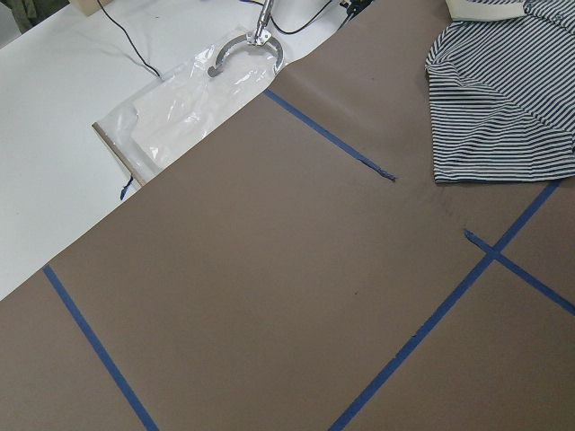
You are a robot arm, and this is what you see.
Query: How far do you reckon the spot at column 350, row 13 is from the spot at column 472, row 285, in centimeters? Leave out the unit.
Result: 59.3
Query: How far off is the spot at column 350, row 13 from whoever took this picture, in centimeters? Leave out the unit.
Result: 81.5
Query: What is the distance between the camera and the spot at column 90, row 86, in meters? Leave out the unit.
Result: 0.864
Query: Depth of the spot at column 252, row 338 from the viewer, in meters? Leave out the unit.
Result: 0.475
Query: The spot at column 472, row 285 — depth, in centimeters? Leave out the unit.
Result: 46.7
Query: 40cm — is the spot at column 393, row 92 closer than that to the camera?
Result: no
